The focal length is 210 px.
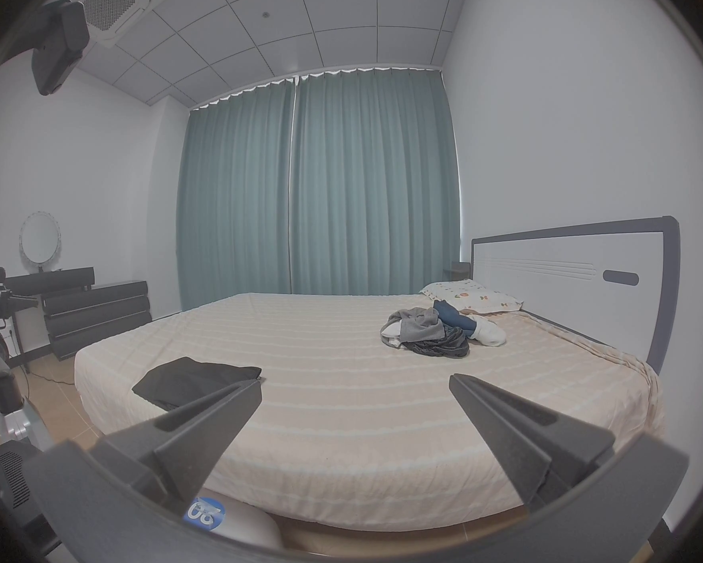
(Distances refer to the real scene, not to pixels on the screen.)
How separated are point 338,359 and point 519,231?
119.9 centimetres

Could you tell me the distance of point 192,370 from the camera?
1.537ft

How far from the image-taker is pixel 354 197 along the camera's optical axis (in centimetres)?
192.2

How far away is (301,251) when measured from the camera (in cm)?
204.3

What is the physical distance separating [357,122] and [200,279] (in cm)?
252.4

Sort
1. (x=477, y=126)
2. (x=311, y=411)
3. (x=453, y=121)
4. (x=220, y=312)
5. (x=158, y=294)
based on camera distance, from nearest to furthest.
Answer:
(x=311, y=411)
(x=220, y=312)
(x=477, y=126)
(x=453, y=121)
(x=158, y=294)

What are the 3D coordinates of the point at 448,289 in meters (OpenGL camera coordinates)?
(0.642, -0.052, -1.297)

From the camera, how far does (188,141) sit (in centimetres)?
197.4

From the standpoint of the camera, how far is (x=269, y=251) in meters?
2.073

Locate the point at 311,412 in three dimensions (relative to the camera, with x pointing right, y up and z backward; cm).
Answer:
(-8.4, -27.9, -39.3)

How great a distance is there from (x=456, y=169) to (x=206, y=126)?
306.8cm

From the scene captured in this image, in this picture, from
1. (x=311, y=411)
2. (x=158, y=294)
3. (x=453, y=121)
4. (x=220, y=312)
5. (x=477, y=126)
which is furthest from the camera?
(x=158, y=294)

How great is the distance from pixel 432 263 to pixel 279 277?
1.559 m

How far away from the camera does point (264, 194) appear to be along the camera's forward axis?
1996 mm

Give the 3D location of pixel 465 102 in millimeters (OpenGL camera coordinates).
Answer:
(1022, 1587, -1325)

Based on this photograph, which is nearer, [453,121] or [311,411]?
[311,411]

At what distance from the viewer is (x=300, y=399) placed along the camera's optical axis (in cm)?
43.5

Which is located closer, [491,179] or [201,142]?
[491,179]

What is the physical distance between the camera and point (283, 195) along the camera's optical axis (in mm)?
1980

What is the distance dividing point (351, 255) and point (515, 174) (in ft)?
4.898

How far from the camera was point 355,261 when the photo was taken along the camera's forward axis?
2.004 m

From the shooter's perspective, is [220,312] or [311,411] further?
[220,312]

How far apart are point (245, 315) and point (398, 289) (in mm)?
1399
